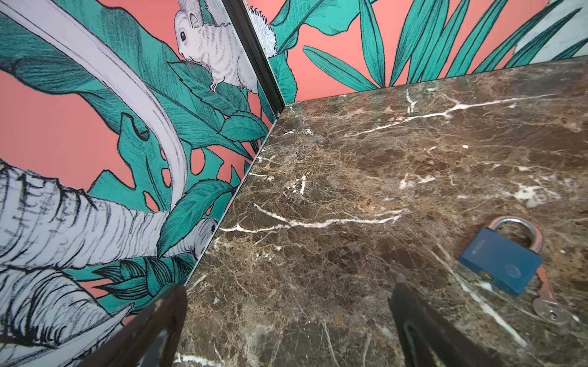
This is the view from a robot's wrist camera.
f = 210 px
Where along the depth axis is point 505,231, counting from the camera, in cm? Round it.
About 21 centimetres from the camera.
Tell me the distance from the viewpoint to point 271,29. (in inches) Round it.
Depth: 18 inches.
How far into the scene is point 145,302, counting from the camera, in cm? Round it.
I'd say 32 centimetres.
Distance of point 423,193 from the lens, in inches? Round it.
The camera is 10 inches from point 423,193.
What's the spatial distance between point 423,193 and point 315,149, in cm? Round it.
It's about 19 centimetres.
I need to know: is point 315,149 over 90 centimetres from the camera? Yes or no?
No
